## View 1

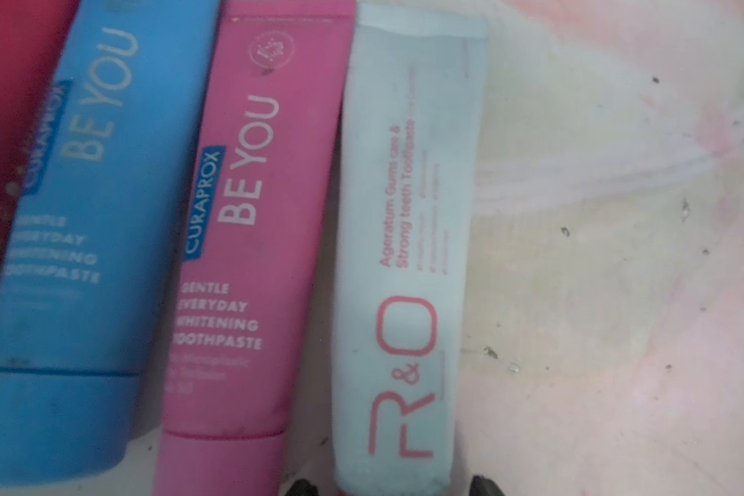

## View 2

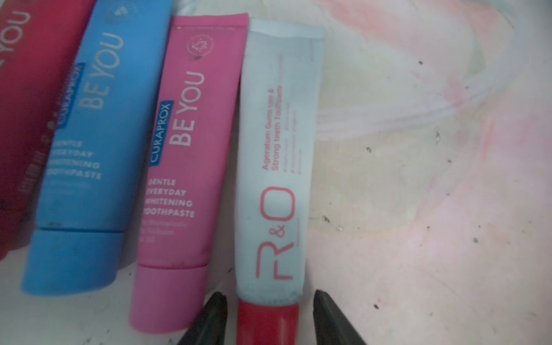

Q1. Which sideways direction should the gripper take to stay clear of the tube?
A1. right

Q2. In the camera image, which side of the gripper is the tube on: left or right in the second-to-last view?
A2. left

